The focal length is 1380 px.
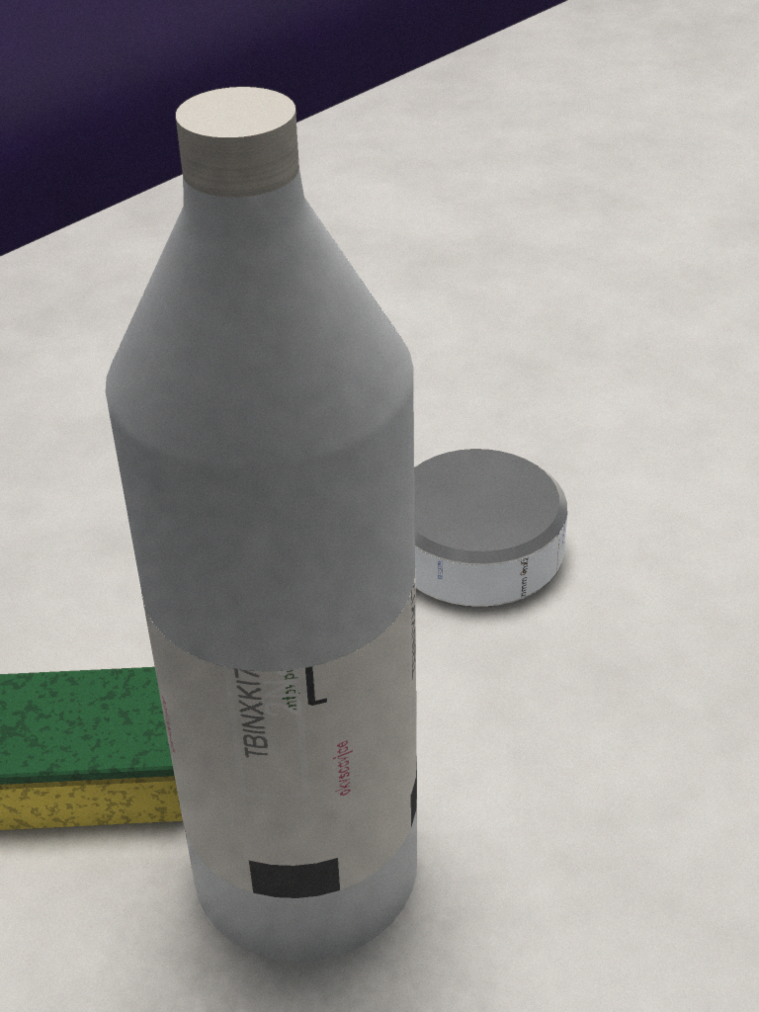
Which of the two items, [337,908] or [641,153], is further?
[641,153]

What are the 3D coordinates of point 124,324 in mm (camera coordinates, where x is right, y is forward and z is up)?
(-157, 852, 112)

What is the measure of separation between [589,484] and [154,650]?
1.109 feet

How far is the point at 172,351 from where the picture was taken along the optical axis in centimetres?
36.3

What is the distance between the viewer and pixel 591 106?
1.082 meters

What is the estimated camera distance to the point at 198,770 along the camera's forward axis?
1.504ft

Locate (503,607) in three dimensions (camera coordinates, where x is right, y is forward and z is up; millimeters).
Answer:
(59, 653, -48)

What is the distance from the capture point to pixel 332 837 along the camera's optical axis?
468 millimetres

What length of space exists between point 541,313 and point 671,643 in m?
0.286

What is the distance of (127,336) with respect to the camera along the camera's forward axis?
0.383 meters

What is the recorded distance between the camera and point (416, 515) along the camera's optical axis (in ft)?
2.140

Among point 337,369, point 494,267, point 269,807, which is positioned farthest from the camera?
point 494,267

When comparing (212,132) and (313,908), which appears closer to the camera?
(212,132)

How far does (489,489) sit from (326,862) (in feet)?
0.791

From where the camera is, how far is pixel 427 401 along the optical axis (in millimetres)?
783

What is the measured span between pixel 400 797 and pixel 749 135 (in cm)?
72.1

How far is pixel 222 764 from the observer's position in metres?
0.447
